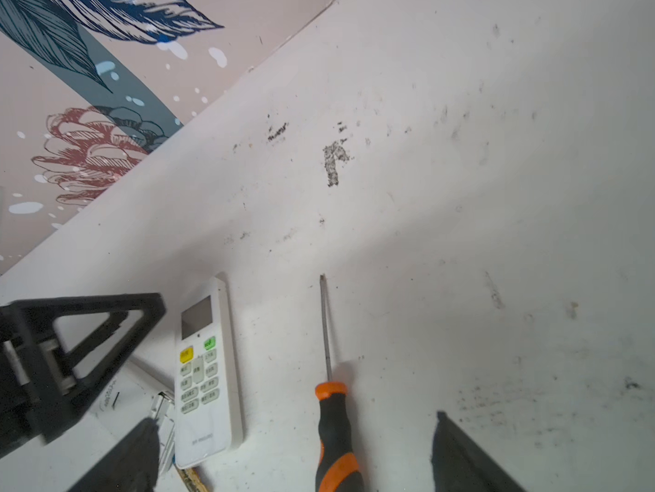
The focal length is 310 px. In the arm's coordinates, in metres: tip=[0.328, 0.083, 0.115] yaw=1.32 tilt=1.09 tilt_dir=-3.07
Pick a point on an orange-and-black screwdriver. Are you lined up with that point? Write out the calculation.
Orange-and-black screwdriver: pixel (334, 444)
Spot straight below the gripper: (391, 439)
Gap right in the image ≈ -0.025 m
Gap up in the image ≈ -0.001 m
Image right, in the arm's axes = (cos(yaw), sin(yaw)) = (cos(1.32), sin(1.32)) = (0.248, 0.969)
Image up, in the arm's axes = (-sin(yaw), cos(yaw)) = (-0.969, 0.248)
Move = gap right × image right + gap up × image up = -0.025 × (0.248, 0.969) + (-0.001) × (-0.969, 0.248) = (-0.005, -0.024) m
Goal = tip + move = (0.328, 0.083) + (-0.005, -0.024) = (0.323, 0.059) m
Distance to move = √((-0.005)² + (-0.024)²) = 0.025 m
Lined up (within 0.02 m)? 0.025 ≥ 0.02, so no
